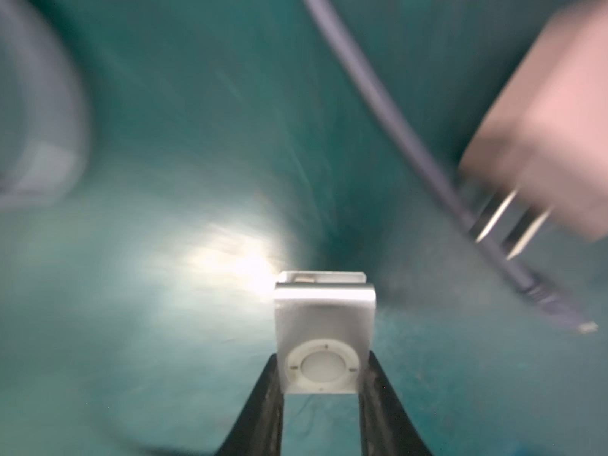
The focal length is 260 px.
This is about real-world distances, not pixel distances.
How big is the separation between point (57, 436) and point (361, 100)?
9.46 inches

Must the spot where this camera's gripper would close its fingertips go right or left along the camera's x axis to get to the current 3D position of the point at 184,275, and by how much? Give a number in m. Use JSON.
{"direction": "left", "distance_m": 0.060}

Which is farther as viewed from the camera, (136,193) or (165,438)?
(165,438)

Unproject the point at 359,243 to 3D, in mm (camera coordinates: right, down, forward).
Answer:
(24, 6, 107)

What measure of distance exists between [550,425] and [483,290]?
0.289ft

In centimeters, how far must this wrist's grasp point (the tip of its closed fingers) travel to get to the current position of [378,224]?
5.6

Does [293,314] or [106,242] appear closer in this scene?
[293,314]

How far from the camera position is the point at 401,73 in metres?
0.086

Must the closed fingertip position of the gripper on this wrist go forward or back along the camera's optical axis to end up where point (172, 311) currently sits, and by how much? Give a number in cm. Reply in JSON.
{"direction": "forward", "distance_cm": 3.1}

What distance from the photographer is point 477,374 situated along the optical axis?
121mm

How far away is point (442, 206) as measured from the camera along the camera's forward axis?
98 millimetres

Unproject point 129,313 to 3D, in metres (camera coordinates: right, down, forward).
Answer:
(-0.084, 0.038, 0.129)

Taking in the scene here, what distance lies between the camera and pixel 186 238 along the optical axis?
0.114 m

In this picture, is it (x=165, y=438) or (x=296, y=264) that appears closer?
(x=296, y=264)

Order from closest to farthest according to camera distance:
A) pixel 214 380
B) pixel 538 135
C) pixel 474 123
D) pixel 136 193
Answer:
pixel 538 135, pixel 474 123, pixel 136 193, pixel 214 380

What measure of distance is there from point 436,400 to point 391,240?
0.284 ft

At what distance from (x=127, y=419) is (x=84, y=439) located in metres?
0.035

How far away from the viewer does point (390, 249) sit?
0.106m

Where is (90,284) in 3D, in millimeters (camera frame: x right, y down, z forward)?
(-99, 24, 126)

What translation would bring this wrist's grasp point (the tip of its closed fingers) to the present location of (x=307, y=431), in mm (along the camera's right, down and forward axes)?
(-4, 56, 48)

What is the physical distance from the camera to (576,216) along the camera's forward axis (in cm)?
7.0

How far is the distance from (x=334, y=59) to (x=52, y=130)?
0.112 meters

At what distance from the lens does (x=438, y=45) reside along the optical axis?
82mm

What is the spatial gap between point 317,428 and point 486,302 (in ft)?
0.352

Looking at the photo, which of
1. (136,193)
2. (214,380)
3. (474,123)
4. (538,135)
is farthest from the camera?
(214,380)

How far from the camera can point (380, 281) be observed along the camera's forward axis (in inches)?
4.38

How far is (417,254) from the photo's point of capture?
10.6 centimetres
